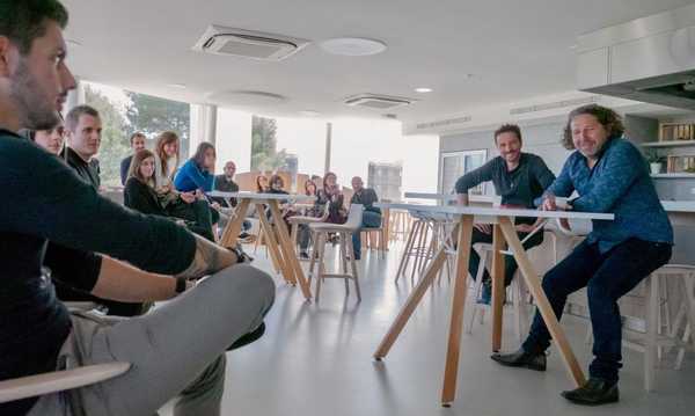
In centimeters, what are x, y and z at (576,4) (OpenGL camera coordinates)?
(180, 161, -404)

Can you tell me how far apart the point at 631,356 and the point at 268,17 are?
12.5ft

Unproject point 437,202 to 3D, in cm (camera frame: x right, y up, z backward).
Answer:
(171, 11, -974)

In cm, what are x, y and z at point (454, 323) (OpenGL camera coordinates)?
(43, -47, -207)

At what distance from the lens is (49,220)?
75 centimetres

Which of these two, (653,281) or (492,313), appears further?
(492,313)

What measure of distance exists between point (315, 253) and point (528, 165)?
1.84 meters

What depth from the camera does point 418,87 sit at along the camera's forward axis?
23.8 ft

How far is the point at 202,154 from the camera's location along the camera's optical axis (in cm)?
473

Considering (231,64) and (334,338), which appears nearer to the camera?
(334,338)

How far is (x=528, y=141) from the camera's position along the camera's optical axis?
26.6ft

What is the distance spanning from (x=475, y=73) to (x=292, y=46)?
2410mm

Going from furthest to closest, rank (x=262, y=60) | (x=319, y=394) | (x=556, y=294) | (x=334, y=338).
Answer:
1. (x=262, y=60)
2. (x=334, y=338)
3. (x=556, y=294)
4. (x=319, y=394)

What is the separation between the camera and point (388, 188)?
1216cm

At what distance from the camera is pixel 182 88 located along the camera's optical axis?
7953mm

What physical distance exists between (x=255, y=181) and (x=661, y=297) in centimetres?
788

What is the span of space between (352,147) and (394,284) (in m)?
7.16

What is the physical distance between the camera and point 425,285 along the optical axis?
2359mm

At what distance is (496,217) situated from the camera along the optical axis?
2221 millimetres

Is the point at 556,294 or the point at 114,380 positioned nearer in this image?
the point at 114,380

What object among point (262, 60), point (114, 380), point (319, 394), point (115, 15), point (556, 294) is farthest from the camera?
point (262, 60)

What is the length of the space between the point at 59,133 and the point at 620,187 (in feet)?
8.52

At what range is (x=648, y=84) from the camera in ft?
15.5
